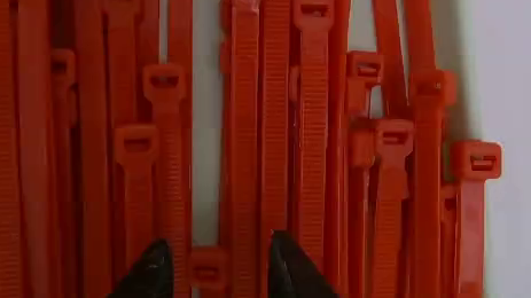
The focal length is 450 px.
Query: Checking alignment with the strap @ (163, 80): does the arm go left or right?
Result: left
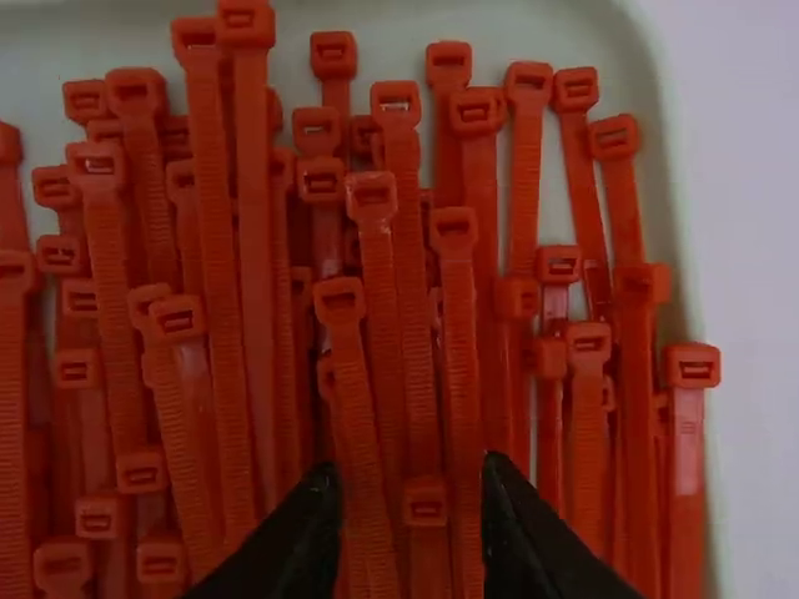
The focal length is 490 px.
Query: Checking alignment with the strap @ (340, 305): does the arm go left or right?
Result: left
